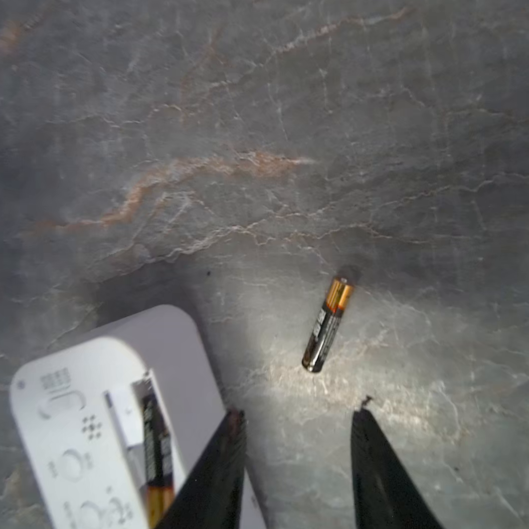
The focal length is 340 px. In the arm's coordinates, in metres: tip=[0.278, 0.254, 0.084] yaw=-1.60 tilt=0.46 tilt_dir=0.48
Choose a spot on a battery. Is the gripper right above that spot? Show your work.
Battery: pixel (340, 289)
Going straight down, the gripper lands at: (328, 350)
Offset right in the picture ~ 0.005 m
Offset up in the picture ~ 0.027 m
Picture right, in the arm's axes = (cos(yaw), sin(yaw)) = (cos(-1.60), sin(-1.60)) = (-0.029, -1.000)
Picture up, in the arm's axes = (-sin(yaw), cos(yaw)) = (1.000, -0.029)
Move = offset right * picture right + offset up * picture up = 0.005 * (-0.029, -1.000) + 0.027 * (1.000, -0.029) = (0.027, -0.006) m
Goal = tip + move = (0.278, 0.254) + (0.027, -0.006) = (0.305, 0.248) m
Distance to move = sqrt(0.027**2 + (-0.006)**2) = 0.028 m
Lined up (within 0.02 m)? 0.028 >= 0.02, so no
